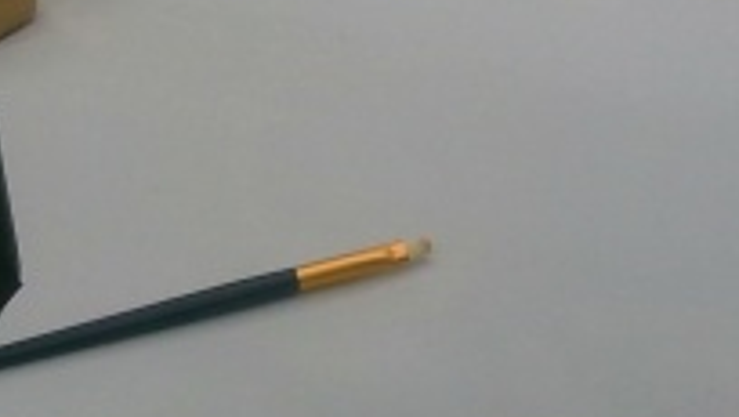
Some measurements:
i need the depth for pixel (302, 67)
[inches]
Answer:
Roughly 14.2 in
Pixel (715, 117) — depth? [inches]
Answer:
Roughly 12.2 in
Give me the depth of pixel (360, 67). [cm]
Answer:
Roughly 35.9 cm
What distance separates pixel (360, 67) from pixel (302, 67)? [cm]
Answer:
Roughly 2.7 cm
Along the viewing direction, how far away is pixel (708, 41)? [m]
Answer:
Roughly 0.362 m
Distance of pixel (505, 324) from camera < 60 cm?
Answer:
Yes
